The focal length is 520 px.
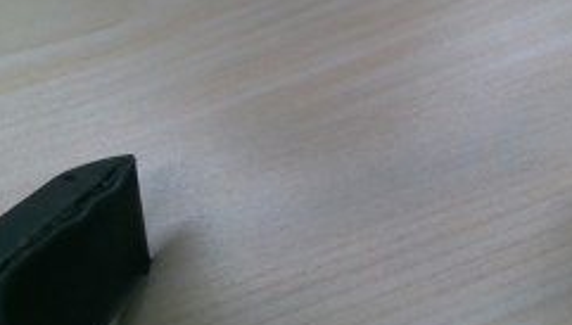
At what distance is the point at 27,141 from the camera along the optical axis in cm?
11.9

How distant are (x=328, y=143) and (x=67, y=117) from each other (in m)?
0.059

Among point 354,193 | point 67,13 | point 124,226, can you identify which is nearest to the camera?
point 124,226

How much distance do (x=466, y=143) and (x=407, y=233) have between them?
24 mm

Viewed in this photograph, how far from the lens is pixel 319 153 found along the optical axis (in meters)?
0.110

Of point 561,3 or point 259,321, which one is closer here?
point 259,321

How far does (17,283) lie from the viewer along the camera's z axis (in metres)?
0.063

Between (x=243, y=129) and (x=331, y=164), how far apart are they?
0.069ft

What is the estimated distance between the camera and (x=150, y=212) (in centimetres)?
10.9

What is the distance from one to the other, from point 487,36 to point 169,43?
0.076 meters

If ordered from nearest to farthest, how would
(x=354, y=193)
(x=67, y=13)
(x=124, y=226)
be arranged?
(x=124, y=226) < (x=354, y=193) < (x=67, y=13)

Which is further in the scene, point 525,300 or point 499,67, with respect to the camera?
point 499,67

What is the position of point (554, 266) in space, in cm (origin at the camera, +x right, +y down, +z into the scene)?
(5.2, 2.0, 9.4)

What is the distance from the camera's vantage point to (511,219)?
0.324ft

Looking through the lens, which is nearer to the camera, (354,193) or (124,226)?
(124,226)

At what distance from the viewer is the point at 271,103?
0.116 meters

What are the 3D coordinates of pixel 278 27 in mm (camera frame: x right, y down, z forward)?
(-1, -33, 125)

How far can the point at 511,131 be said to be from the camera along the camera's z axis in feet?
0.349

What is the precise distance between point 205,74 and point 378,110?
0.041 meters

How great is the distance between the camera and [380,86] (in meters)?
0.115

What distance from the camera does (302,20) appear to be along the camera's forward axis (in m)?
0.125

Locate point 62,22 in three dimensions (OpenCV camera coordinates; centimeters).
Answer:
(-5.4, -3.4, 13.2)
